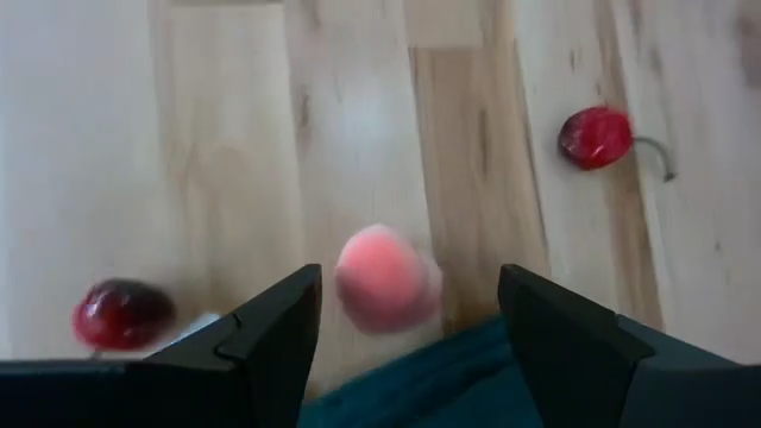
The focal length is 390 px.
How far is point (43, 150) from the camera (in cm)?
12.3
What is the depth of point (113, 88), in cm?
12.7
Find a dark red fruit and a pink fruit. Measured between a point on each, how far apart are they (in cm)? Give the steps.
Dark red fruit: pixel (121, 315), depth ~ 10.5 cm
Pink fruit: pixel (387, 279), depth ~ 10.7 cm
Difference in the image plane ~ 7.4 cm
Depth difference = 10.7 - 10.5 = 0.2 cm
Straight-line distance = sqrt(difference in the image plane**2 + depth difference**2) = sqrt(7.4**2 + 0.2**2) = 7.4 cm
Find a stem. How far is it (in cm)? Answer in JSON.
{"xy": [662, 153], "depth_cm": 15.4}
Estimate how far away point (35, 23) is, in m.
0.13
